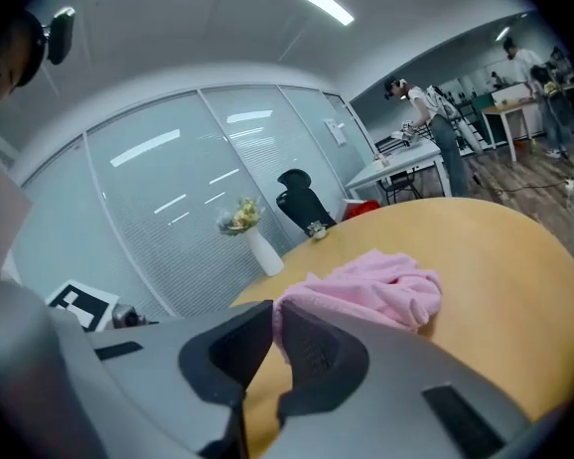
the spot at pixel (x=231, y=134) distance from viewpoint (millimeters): 1158
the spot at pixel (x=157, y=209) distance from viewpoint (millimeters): 806
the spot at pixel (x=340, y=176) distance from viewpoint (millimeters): 1926
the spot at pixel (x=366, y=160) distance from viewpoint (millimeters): 2568
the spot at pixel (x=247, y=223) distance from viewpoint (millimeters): 590
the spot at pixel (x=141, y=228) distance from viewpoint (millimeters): 736
